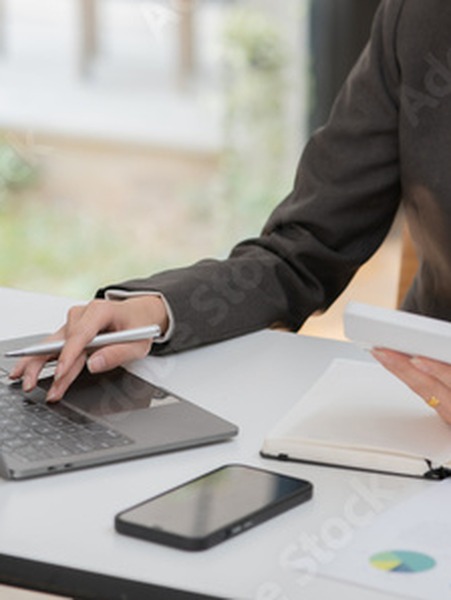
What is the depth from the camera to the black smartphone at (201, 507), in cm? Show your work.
Edge pixels: (115, 528), (311, 485)
Actual size across the line of sight ≈ 15.3 cm
Apparent size = √((311 - 115)² + (528 - 485)²) = 201 px
Focal length ≈ 2400 px
Depth = focal length × actual size / apparent size = 2400 × 15.3 / 201 = 182.7 cm
